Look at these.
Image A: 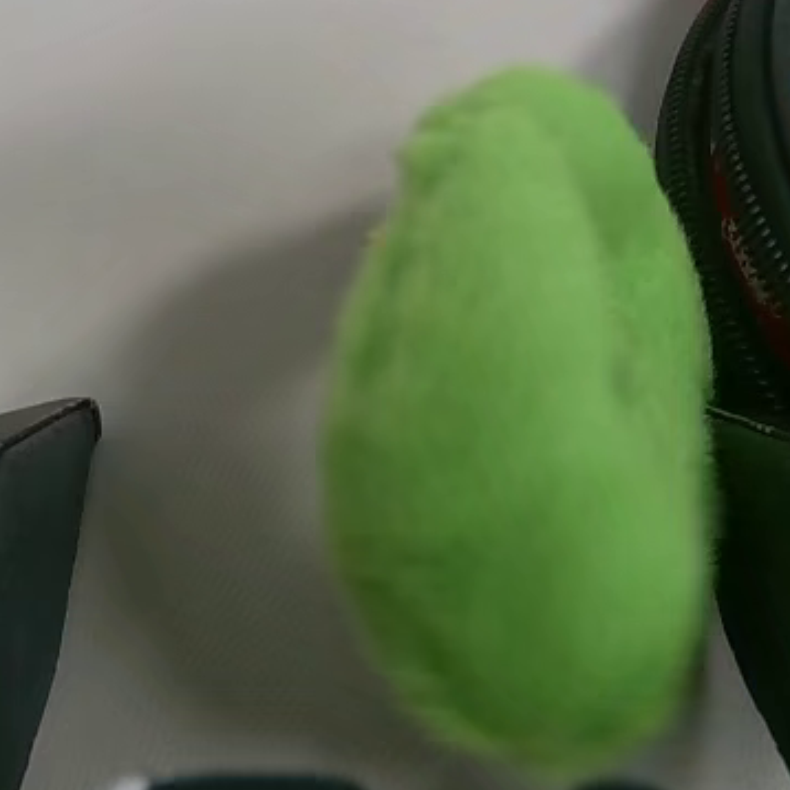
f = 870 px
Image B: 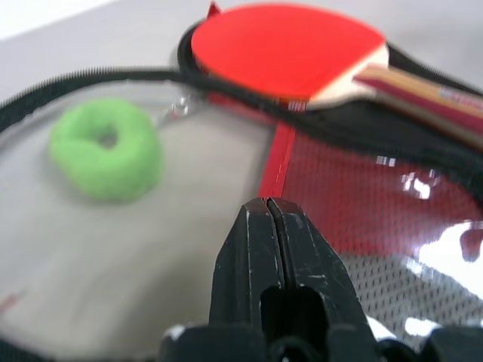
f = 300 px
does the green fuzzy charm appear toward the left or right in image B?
left

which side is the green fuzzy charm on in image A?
right

